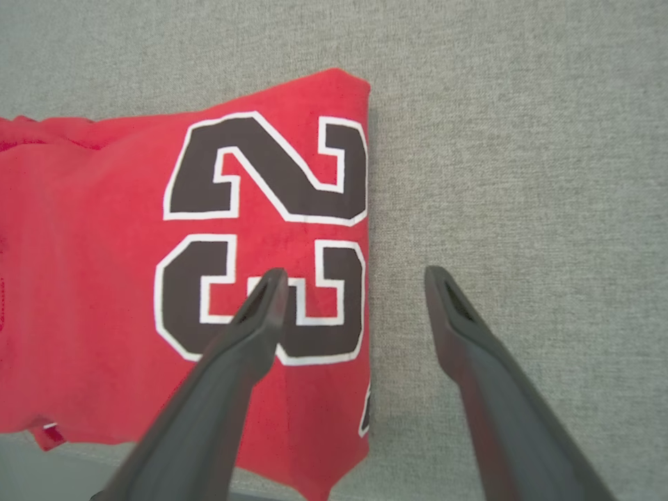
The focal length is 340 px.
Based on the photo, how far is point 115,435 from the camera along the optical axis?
0.146 metres

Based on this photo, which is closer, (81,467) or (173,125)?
(173,125)

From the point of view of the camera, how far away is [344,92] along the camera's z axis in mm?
131

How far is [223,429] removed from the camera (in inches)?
2.56

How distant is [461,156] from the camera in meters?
0.143

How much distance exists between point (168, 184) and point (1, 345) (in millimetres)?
133

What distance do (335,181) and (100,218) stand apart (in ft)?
0.303

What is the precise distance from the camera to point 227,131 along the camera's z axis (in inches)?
5.09

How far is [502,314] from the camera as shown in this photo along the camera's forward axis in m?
0.135

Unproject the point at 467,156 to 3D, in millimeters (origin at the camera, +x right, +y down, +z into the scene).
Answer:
(56, -39, 142)

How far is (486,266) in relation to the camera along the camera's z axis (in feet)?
0.449

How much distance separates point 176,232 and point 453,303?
96mm

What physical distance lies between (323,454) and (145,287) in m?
0.089

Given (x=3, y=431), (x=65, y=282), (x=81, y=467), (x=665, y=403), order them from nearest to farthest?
(x=665, y=403), (x=65, y=282), (x=3, y=431), (x=81, y=467)

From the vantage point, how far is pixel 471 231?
5.48 inches

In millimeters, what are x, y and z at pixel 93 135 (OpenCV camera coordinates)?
(-118, -56, 168)

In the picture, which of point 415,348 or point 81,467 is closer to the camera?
point 415,348

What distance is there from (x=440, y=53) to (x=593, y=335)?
133 millimetres

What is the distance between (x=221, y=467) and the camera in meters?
0.064

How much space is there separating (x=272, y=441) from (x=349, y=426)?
2.8 cm

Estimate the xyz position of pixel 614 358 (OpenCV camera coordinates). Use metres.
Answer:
(0.105, 0.041, 0.124)

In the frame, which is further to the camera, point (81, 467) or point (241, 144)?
point (81, 467)

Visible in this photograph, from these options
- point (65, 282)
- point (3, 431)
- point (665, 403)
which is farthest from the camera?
point (3, 431)
